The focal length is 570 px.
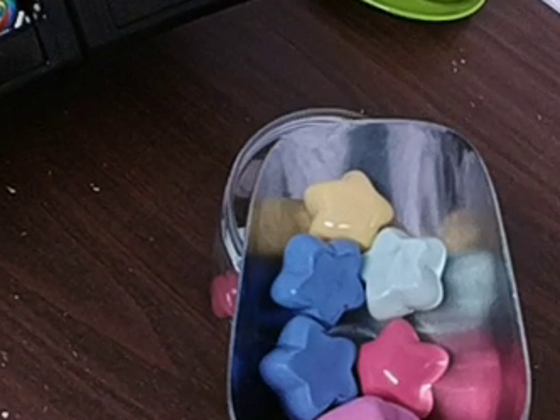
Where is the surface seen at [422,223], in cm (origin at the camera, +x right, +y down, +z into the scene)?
(3.5, 0.3, 13.7)

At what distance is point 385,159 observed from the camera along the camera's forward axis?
14.4 centimetres

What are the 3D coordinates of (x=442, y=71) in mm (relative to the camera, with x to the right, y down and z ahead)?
(112, -98, 383)

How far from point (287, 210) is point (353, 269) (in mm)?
21

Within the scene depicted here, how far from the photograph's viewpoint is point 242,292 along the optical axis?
0.12m

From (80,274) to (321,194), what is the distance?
18.0 cm

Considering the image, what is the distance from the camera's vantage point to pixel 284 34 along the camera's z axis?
0.37 metres

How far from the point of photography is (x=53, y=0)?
0.21 m

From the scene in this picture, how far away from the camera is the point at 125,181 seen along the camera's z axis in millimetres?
304

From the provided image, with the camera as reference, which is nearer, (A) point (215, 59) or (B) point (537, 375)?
(B) point (537, 375)

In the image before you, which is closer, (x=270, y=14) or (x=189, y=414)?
(x=189, y=414)

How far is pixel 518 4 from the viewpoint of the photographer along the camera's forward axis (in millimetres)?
443

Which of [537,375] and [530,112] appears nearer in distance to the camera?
[537,375]

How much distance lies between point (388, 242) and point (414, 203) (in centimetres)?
1.4

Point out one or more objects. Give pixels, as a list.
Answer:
- clear scoop [476, 210]

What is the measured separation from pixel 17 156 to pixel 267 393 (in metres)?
0.25

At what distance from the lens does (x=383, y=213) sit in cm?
13.8

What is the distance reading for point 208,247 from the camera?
294 millimetres
